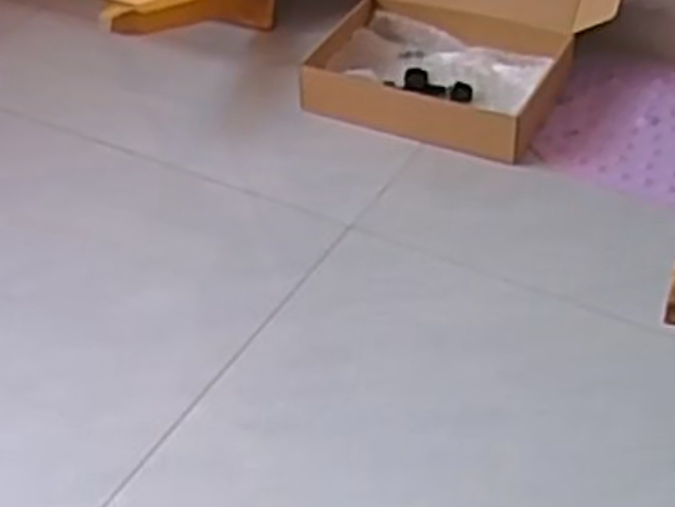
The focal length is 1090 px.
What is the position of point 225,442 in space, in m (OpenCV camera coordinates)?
(-0.125, 0.211, 1.218)

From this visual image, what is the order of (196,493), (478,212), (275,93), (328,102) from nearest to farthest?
(196,493)
(478,212)
(328,102)
(275,93)

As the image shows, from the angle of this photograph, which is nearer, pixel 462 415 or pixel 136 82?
pixel 462 415

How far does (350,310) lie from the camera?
139.8 cm

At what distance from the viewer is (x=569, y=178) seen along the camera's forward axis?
5.237ft

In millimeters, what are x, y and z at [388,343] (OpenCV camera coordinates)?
(63, 112, 1358)

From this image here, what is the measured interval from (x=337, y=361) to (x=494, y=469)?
252mm

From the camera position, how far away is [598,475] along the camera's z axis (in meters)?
1.136

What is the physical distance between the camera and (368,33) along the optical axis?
1.891m

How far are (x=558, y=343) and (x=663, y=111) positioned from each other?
613mm

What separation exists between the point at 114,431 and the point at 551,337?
1.742 feet

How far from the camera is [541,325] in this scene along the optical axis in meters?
1.349

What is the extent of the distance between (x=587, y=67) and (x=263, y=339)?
0.859 meters

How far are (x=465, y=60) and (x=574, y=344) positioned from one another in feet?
2.181

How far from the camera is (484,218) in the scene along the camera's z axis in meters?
1.520

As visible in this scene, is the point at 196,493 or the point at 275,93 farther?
the point at 275,93

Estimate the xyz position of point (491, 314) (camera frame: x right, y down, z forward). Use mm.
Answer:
(195, 77, 1378)

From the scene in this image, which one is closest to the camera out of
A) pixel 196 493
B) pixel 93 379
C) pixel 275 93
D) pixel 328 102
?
pixel 196 493

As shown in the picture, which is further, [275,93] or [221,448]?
[275,93]

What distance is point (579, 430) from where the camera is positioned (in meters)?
1.202

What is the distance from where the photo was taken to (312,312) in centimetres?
139.0

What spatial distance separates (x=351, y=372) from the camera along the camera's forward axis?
1.318 meters

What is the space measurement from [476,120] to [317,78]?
26.9 centimetres
